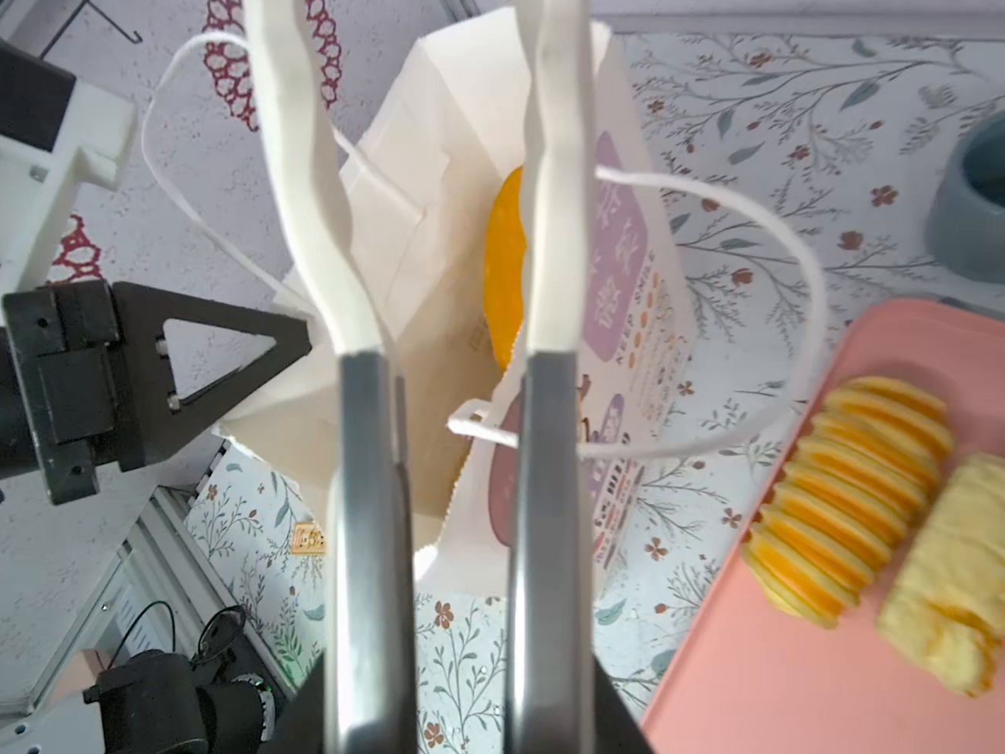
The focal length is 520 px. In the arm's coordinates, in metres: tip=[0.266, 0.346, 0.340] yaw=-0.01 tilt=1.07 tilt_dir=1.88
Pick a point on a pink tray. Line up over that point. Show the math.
Pink tray: at (797, 728)
Where the gripper would land: (700, 656)
Error right in the picture ≈ 0.044 m
Error up in the picture ≈ -0.035 m
Picture right, in the arm's axes = (cos(yaw), sin(yaw)) = (cos(-0.01), sin(-0.01)) = (1.000, -0.010)
Picture up, in the arm's axes = (-sin(yaw), cos(yaw)) = (0.010, 1.000)
Move = error right · picture right + error up · picture up = 0.044 · (1.000, -0.010) + (-0.035) · (0.010, 1.000) = (0.044, -0.035) m
Goal = tip + move = (0.266, 0.346) + (0.044, -0.035) = (0.310, 0.311) m
Distance to move = √(0.044² + (-0.035)²) = 0.056 m
Already lined up (within 0.02 m)? 0.056 ≥ 0.02, so no
